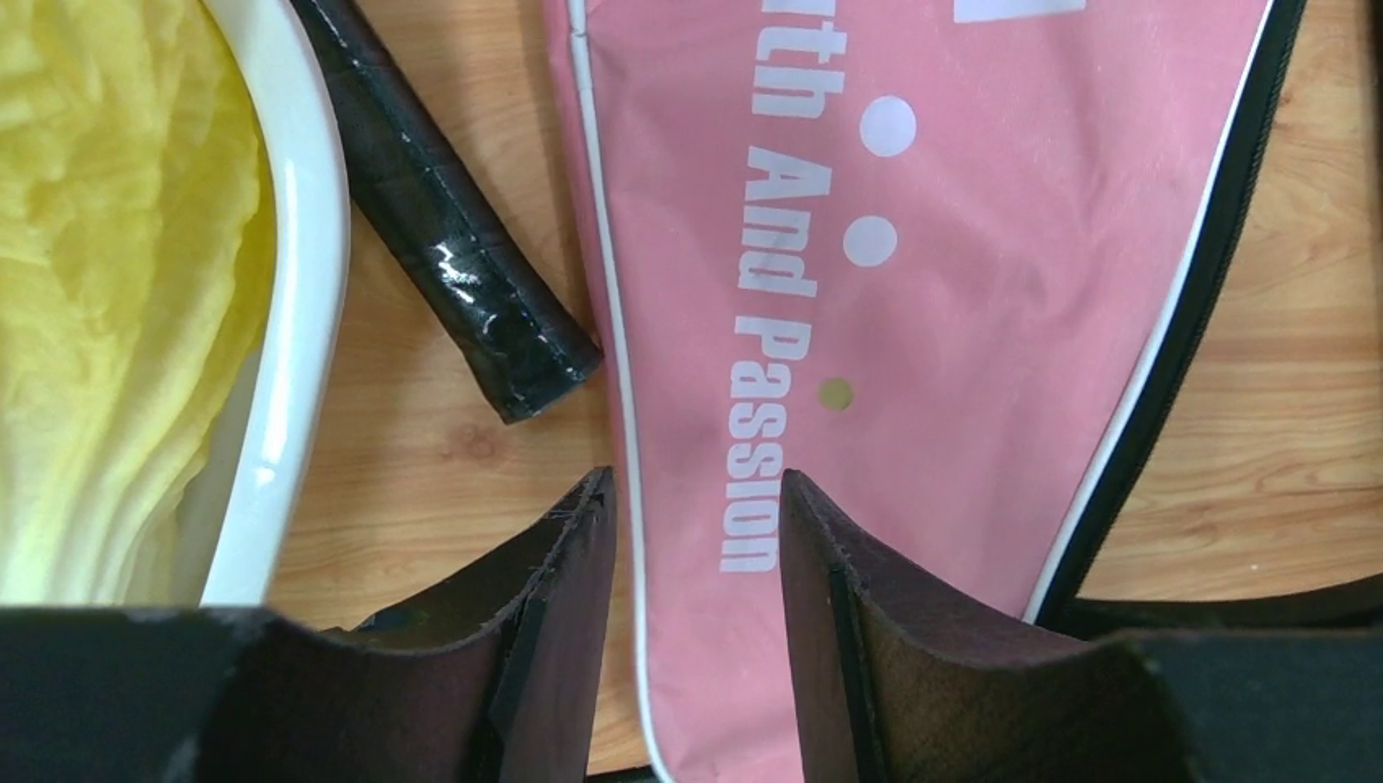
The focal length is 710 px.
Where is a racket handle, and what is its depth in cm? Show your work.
Position in the image: (449, 212)
Opposite edges: (377, 234), (466, 171)
Apparent size = √((466 - 377)² + (234 - 171)²) = 109 px
True size ≈ 2.4 cm
Distance = focal length × true size / apparent size = 710 × 2.4 / 109 = 15.6 cm
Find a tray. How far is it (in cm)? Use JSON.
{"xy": [302, 327], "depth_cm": 10.3}
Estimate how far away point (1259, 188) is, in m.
0.227
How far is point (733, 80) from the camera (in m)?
0.166
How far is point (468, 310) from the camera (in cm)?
16.2
